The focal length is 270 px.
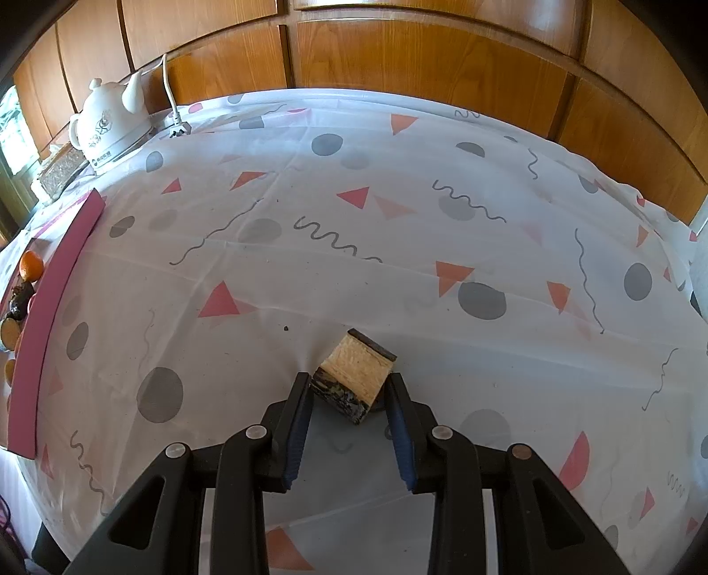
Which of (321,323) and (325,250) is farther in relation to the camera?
(325,250)

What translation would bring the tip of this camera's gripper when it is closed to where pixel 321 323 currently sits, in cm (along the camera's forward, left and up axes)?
(1.0, 1.5, 2.9)

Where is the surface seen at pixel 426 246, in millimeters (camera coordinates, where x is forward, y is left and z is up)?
(168, -50, 40)

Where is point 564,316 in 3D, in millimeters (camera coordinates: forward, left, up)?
(138, -143, -5)

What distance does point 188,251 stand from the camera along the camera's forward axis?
6.57 inches

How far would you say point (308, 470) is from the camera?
101 mm

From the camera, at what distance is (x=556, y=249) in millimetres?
167

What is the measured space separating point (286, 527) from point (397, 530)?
0.154 ft

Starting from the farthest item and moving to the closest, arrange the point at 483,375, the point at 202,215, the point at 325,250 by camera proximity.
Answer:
1. the point at 202,215
2. the point at 325,250
3. the point at 483,375

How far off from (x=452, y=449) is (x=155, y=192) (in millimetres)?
315

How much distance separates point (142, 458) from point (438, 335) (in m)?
0.17

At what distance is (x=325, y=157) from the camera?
8.81 inches

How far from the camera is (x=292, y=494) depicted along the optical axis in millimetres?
94

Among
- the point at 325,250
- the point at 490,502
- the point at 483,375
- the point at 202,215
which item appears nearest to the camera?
the point at 490,502

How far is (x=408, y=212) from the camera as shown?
0.18 m

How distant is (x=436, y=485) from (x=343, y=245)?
0.464ft

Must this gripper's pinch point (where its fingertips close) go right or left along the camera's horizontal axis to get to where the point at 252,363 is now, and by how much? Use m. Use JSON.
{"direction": "left", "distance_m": 0.048}

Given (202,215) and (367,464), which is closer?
(367,464)

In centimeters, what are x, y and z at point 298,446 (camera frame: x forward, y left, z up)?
(8.3, 1.7, -4.7)

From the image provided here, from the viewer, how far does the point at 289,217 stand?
0.18 m

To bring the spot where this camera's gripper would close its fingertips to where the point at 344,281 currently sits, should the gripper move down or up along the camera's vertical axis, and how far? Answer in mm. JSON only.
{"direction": "up", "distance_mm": 52}

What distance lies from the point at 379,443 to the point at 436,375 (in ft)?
0.14

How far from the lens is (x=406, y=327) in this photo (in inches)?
5.39

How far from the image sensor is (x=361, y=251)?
16.5 centimetres

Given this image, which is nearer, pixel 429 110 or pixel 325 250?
pixel 325 250

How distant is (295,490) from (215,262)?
142 mm

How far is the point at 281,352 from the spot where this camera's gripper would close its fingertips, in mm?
37
